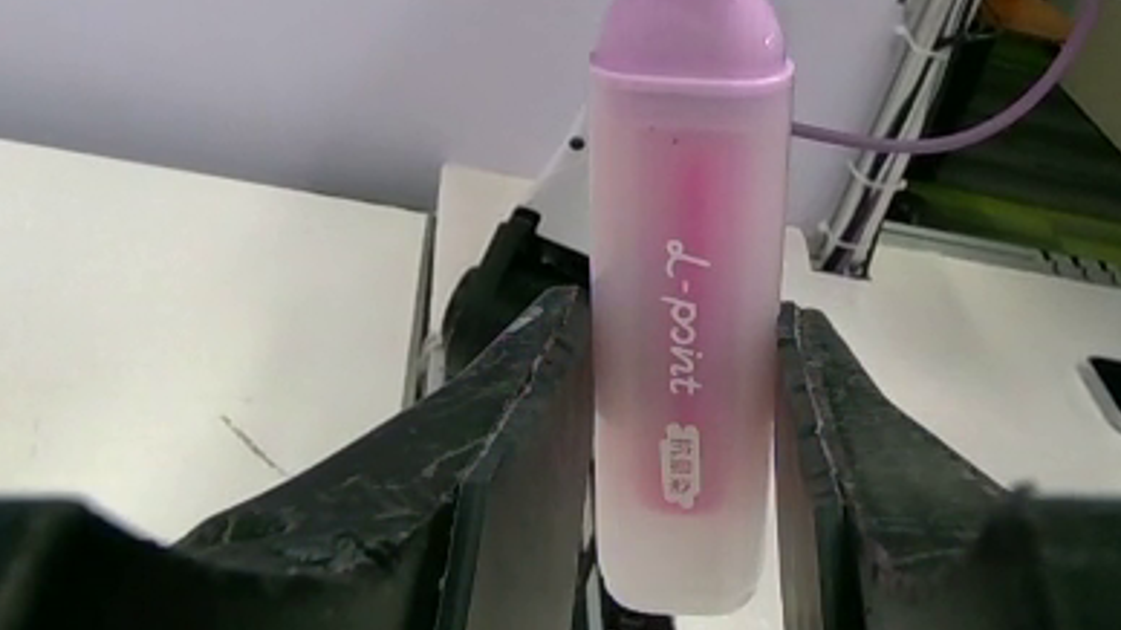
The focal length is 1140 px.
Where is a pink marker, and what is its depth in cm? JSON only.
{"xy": [691, 73], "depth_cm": 12.3}
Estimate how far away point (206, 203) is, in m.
0.694
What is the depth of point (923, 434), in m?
0.098
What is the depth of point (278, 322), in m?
0.625
